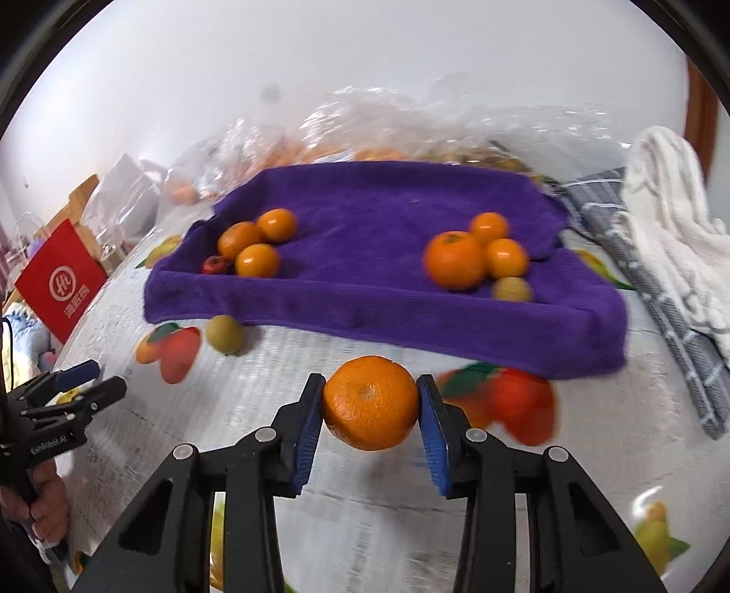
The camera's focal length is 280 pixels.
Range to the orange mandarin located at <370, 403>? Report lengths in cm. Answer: It's roughly 9.7 cm from the lens.
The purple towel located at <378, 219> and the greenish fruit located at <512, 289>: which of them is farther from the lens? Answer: That would be the purple towel.
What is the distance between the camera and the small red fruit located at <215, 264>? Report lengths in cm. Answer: Roughly 21.3 cm from the viewpoint.
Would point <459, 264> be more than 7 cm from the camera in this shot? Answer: yes
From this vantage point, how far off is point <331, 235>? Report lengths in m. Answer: Somewhere near 0.247 m.
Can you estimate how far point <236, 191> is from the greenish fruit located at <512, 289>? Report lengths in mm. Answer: roughly 297 mm
